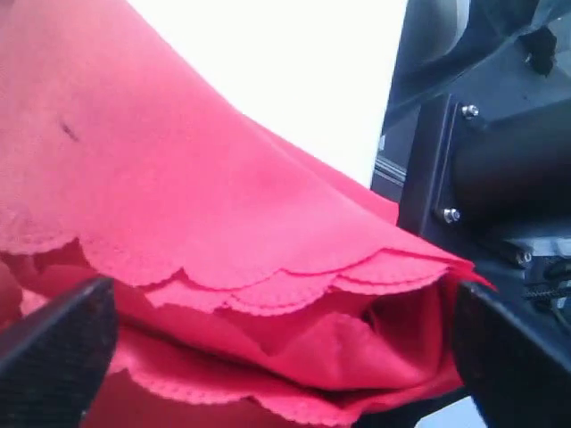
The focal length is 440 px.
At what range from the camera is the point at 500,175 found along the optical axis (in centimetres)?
23.1

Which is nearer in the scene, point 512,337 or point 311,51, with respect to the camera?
point 512,337

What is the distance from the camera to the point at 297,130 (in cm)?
23.4

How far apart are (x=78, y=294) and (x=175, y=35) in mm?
143

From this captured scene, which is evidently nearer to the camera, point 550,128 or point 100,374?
point 100,374

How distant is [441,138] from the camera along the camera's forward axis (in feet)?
0.845

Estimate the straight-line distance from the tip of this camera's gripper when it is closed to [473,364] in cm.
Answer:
4.7

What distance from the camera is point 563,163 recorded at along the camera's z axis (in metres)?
0.204

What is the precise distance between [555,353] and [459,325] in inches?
1.39

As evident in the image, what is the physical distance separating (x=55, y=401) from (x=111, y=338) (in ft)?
0.086

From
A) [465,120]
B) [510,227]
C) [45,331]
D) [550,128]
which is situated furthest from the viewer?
[465,120]

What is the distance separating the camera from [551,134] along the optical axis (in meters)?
0.210

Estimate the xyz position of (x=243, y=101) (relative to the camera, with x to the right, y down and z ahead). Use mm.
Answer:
(-20, -47, 220)

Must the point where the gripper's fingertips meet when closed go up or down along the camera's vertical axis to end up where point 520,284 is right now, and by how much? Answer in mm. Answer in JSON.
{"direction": "down", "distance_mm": 26}

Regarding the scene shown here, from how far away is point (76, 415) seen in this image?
100 millimetres

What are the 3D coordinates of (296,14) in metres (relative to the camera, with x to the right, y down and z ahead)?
(0.007, -0.100, 0.246)

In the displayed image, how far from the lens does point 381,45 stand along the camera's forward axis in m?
0.277

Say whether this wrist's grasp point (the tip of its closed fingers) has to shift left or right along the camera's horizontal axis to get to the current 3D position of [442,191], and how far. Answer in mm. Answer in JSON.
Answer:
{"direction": "right", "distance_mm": 88}

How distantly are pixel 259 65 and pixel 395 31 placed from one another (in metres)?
0.110

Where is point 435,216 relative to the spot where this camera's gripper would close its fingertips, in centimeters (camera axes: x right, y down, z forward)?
(8.3, -2.0, 12.7)

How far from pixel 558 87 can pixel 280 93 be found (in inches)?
95.22

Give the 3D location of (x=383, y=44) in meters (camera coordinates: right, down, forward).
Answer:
(0.063, -0.095, 0.278)

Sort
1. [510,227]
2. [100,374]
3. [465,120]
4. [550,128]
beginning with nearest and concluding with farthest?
[100,374], [550,128], [510,227], [465,120]

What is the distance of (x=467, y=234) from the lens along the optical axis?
256 millimetres

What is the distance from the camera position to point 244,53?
0.225 metres

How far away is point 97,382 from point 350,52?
21.9 cm

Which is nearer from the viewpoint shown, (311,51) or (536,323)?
(536,323)
